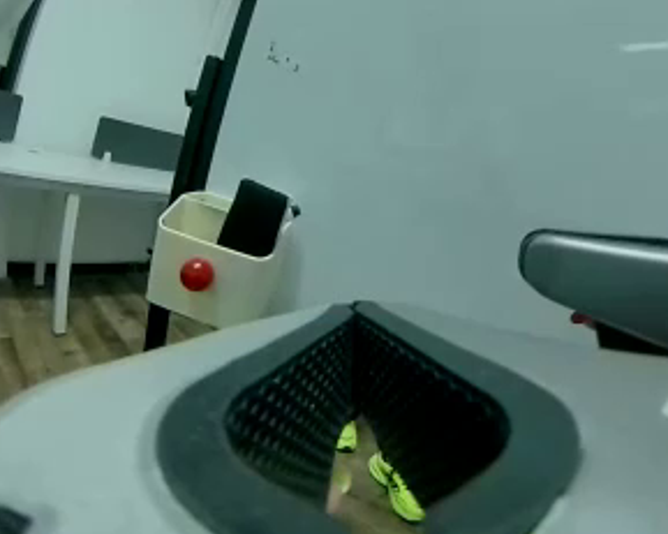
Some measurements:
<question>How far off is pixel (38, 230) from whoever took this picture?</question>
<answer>roughly 170.4 cm</answer>
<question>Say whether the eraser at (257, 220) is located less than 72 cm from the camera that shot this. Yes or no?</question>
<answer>yes</answer>
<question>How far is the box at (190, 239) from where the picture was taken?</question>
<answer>roughly 31.9 cm</answer>
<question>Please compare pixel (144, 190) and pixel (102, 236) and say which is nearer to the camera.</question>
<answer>pixel (144, 190)</answer>
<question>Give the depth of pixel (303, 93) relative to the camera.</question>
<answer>roughly 37.1 cm</answer>
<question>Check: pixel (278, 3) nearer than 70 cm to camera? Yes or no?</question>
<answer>yes</answer>
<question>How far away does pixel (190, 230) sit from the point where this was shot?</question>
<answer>roughly 37.3 cm</answer>
